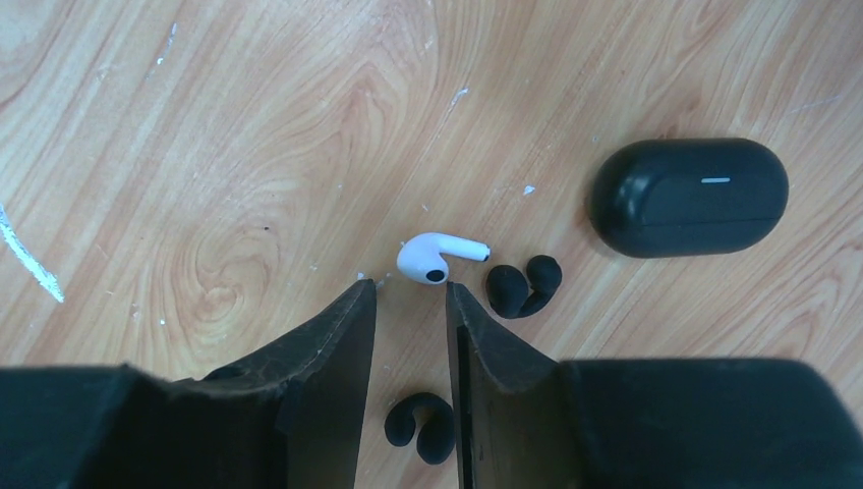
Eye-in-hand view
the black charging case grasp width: 0.037 meters.
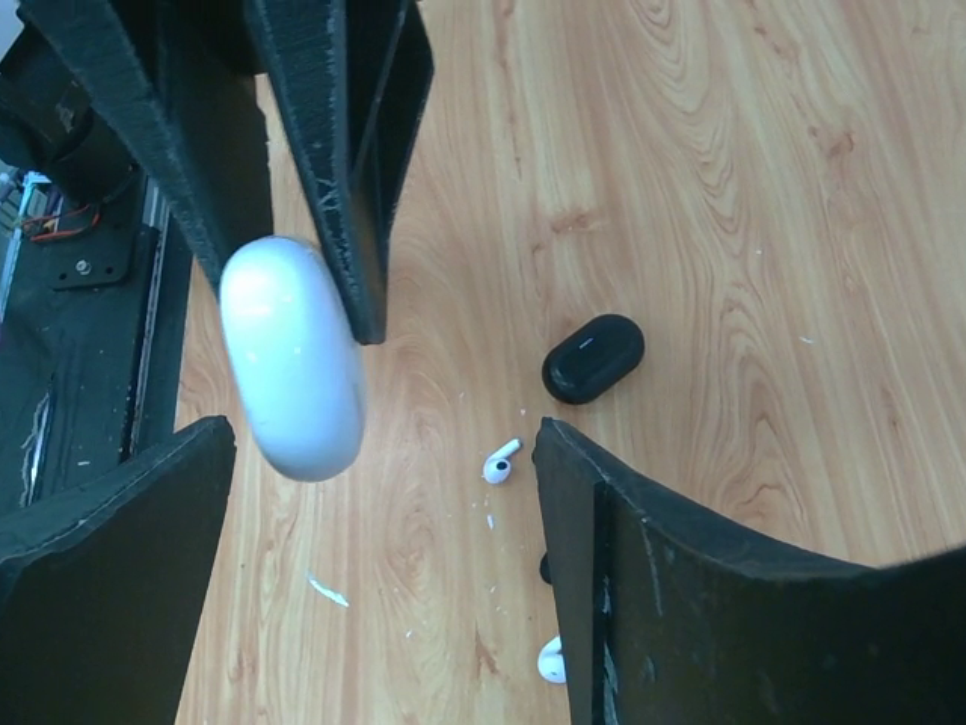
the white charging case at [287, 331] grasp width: 0.026 meters.
